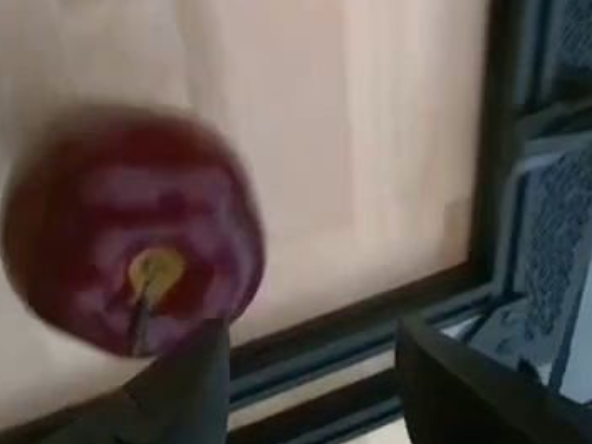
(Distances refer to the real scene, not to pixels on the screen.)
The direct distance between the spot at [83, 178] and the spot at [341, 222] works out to 13.1 centimetres.
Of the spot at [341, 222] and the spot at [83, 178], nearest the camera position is the spot at [83, 178].
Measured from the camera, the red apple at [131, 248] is 14.1 centimetres away.
